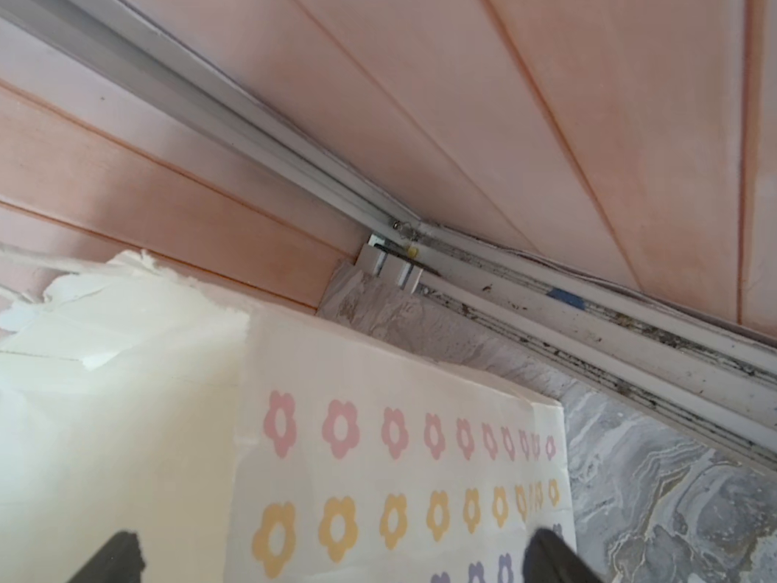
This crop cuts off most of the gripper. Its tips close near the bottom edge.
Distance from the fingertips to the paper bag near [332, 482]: 1.1in.
